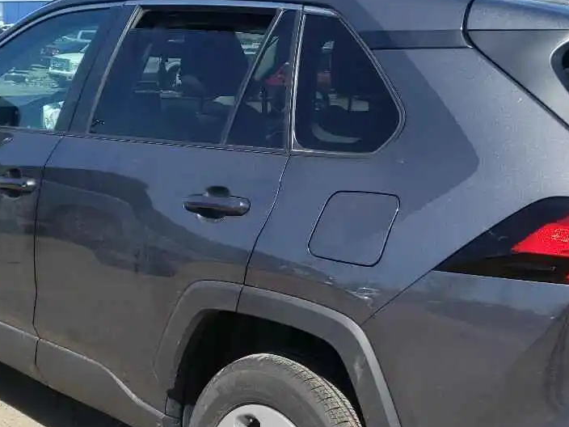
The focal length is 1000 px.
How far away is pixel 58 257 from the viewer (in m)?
3.69

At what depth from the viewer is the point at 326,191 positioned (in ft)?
9.31

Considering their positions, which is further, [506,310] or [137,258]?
[137,258]

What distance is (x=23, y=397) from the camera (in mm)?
4906

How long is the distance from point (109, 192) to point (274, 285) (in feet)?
2.87

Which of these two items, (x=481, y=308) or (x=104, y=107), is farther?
(x=104, y=107)

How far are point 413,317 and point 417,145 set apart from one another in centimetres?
47

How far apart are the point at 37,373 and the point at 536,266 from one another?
2.27 meters

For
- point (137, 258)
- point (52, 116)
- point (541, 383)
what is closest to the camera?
point (541, 383)

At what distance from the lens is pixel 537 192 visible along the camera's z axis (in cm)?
242

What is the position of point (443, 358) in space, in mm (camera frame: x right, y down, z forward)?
(400, 365, 2502)

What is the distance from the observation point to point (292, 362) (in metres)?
2.91

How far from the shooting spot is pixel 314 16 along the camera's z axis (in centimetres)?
313

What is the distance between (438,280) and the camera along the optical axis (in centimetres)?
250

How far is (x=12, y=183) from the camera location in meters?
3.92

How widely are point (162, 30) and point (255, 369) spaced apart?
4.49ft

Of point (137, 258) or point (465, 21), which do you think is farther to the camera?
point (137, 258)

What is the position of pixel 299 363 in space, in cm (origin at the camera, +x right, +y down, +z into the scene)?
(4, 44, 291)

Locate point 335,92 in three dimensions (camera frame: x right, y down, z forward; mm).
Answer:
(149, -354, 2991)

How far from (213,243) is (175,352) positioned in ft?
1.34

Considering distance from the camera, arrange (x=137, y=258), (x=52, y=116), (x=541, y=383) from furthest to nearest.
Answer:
1. (x=52, y=116)
2. (x=137, y=258)
3. (x=541, y=383)

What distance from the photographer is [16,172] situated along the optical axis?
12.9ft

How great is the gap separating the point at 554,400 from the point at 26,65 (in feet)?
9.24
